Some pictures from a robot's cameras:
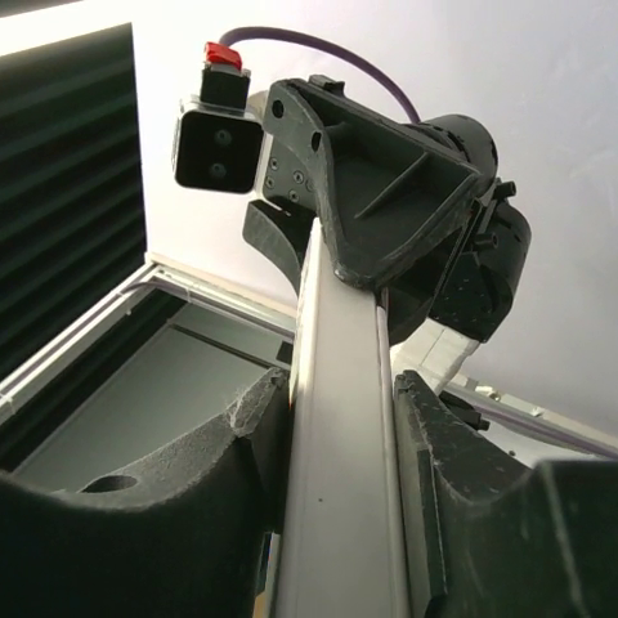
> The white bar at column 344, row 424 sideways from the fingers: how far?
Right by 2 millimetres
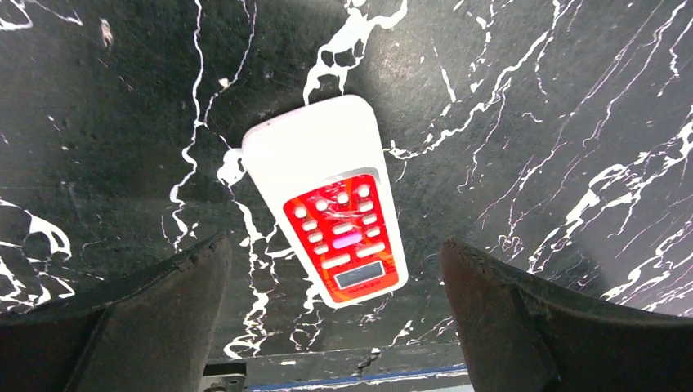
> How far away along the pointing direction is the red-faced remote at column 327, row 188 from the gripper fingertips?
About 17 millimetres
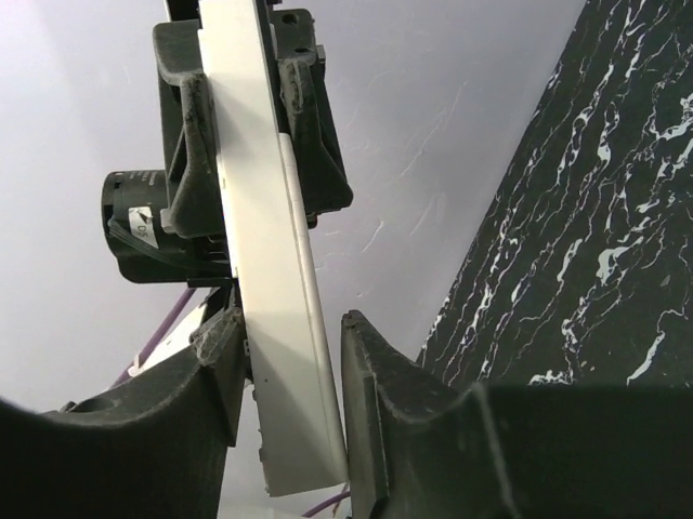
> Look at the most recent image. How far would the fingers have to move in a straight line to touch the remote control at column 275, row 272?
About 26 millimetres
